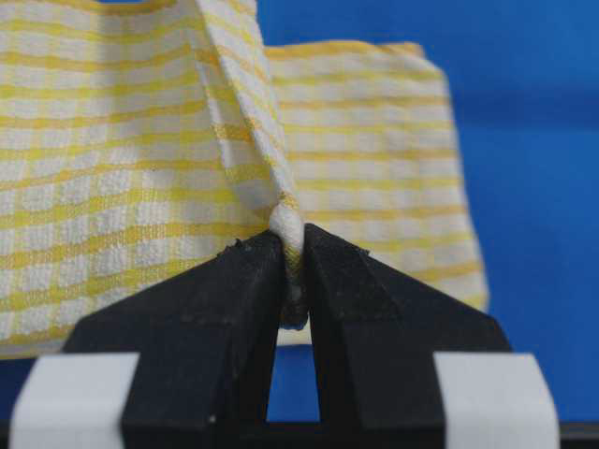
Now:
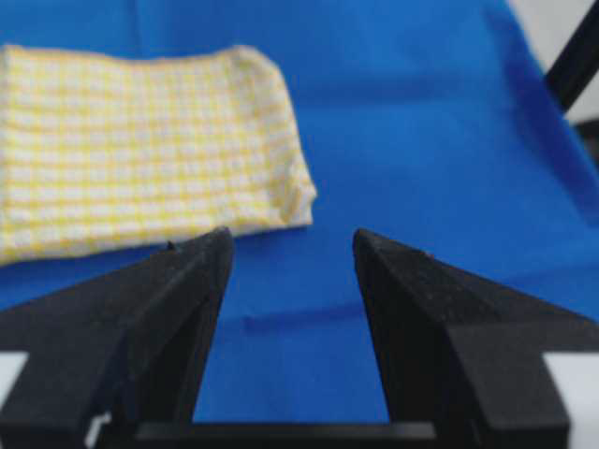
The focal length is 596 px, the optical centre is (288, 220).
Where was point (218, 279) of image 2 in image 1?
on the gripper
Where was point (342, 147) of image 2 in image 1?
[510, 201]
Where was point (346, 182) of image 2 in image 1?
[514, 263]
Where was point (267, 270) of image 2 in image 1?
hidden
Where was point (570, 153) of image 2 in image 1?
out of view
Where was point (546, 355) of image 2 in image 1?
on the gripper
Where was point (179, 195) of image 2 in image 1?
hidden
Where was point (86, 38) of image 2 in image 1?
out of view
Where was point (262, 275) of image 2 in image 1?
hidden
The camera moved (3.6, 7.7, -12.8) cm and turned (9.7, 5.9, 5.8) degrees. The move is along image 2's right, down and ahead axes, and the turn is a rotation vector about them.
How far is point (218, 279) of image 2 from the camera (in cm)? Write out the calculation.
Same point in image 1: it moves with the camera, so can't triangulate
Estimated depth ≈ 15.0 cm
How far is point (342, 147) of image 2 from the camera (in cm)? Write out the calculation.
Same point in image 1: (510, 201)
Lens distortion: small
With the camera's turn undone = (510, 201) rotated by (-9.7, -5.9, -5.8) degrees = (446, 282)
Parallax in y = 282 - 147 = 135 px
Pixels from centre = 282 - 220 = 62 px
Depth = (focal length · move down - pixels from centre · move ahead) / parallax = (596 · 7.7 - 62 · (-12.8)) / 135 = (4589.2 - (-793.6)) / 135 = 5382.8 / 135 = 39.9 cm
